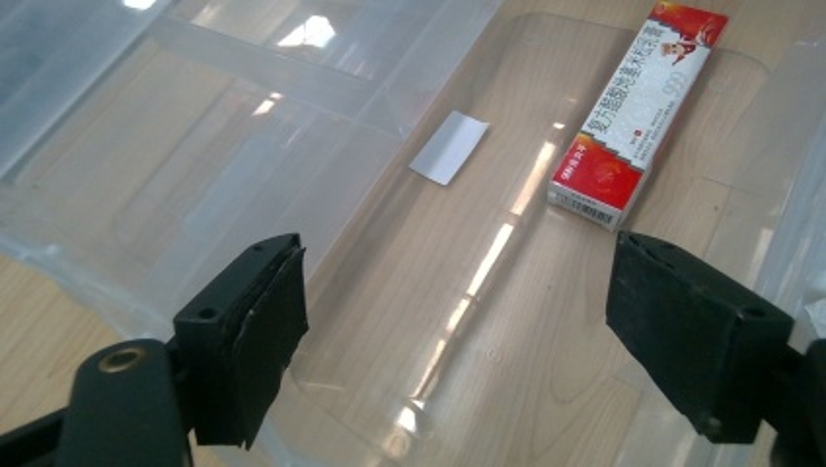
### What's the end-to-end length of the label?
2.0 in

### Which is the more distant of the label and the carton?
the label

